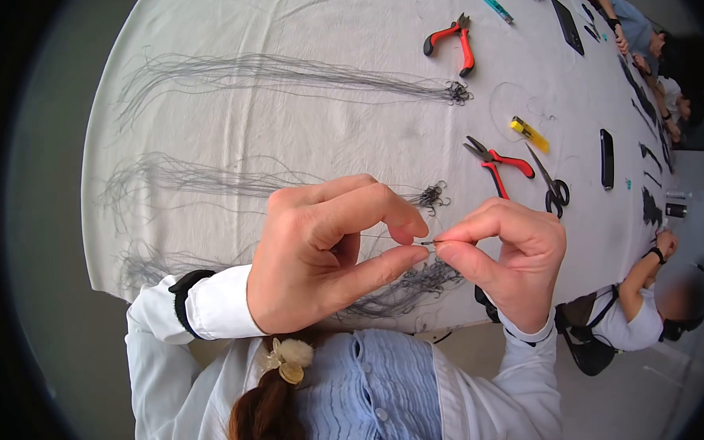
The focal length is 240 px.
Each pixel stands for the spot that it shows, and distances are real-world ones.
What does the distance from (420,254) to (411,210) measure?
27 mm

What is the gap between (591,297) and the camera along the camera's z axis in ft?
2.05

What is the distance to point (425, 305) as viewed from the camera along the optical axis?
0.928 ft

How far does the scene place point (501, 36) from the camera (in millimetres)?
247

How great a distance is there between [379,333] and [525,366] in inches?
7.85

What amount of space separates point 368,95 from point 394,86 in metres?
0.03

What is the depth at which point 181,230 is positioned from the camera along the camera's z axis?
0.777 ft

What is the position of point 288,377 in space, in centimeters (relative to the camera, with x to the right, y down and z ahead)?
(-5.1, 11.7, 15.1)

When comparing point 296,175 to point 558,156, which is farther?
point 558,156

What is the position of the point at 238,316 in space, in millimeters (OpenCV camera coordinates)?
(-71, 58, 130)

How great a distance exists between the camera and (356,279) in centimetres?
12.5

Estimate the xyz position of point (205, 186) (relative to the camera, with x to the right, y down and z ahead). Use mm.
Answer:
(-164, -36, 235)

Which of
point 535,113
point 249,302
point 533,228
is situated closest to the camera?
point 533,228

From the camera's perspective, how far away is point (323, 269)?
11.9cm

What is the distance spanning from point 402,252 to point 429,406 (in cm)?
13.8

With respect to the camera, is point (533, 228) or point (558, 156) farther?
point (558, 156)

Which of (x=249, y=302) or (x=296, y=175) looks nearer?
(x=249, y=302)

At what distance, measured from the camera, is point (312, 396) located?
15.3 cm

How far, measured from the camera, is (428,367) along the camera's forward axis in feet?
0.65

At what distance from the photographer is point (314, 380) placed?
174mm

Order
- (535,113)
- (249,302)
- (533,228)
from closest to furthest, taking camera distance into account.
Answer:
1. (533,228)
2. (249,302)
3. (535,113)

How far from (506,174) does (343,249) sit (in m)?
0.26

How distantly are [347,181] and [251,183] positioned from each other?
156 millimetres
